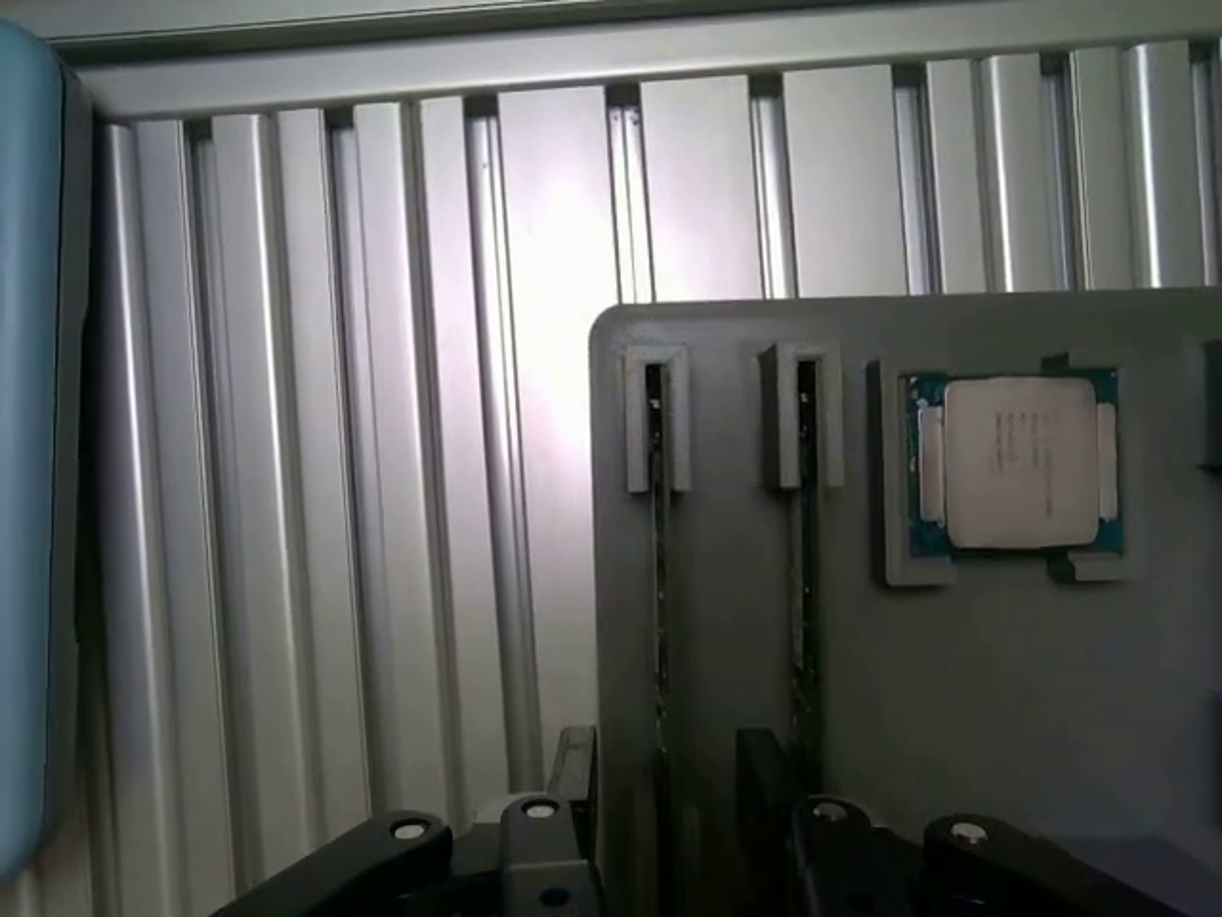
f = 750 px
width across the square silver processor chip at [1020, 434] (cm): 3.8
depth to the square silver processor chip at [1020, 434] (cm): 18.4
